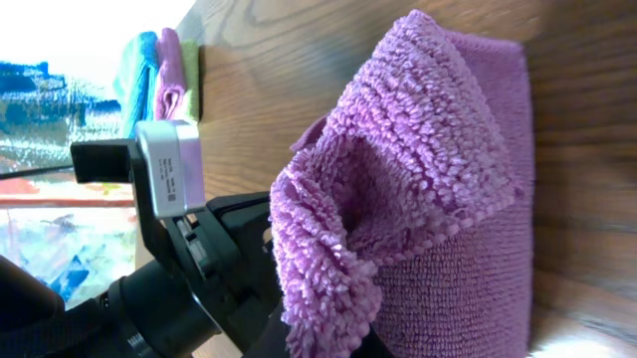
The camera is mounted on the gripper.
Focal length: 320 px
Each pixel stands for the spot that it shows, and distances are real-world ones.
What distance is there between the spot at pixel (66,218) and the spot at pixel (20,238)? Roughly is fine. ~4 in
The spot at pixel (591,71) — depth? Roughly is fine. Maybe 5 in.
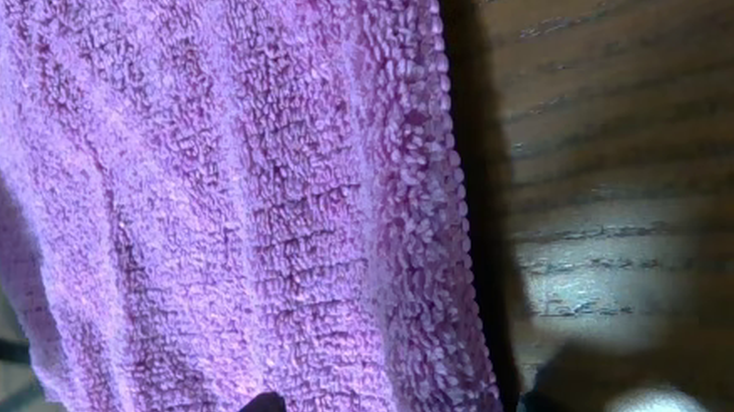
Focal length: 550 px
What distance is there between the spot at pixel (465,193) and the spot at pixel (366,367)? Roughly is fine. ~2 in
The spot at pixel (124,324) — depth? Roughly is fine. Maybe 7 in.
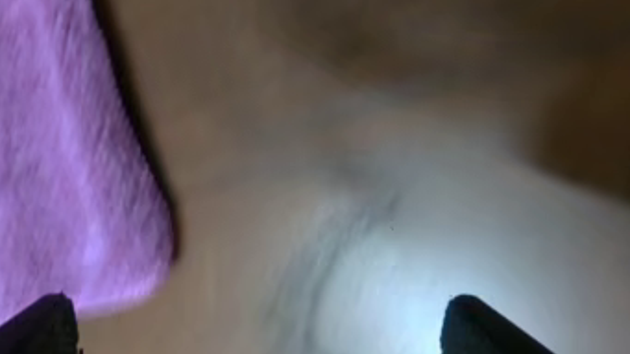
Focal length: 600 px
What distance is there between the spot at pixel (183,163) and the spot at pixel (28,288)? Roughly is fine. ~3 in
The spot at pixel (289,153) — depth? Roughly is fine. Maybe 6 in.
